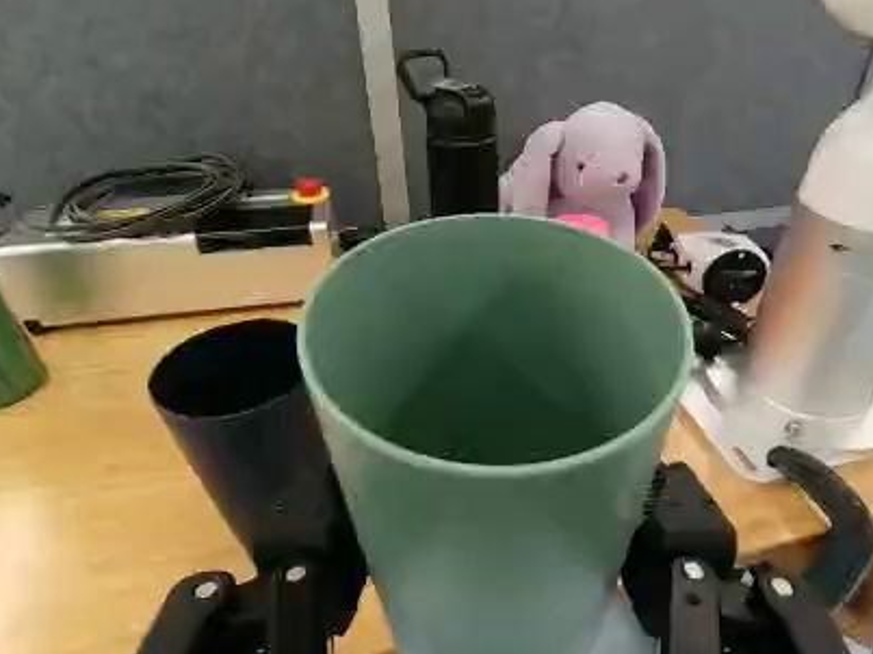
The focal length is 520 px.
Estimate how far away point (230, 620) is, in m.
0.116
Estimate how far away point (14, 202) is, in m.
0.676
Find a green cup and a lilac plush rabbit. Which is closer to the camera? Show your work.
Green cup: pixel (494, 362), depth ≈ 14.5 cm
Lilac plush rabbit: pixel (596, 163), depth ≈ 60.4 cm
Comparison: 14.5 < 60.4
Answer: green cup
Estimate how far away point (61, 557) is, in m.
0.370
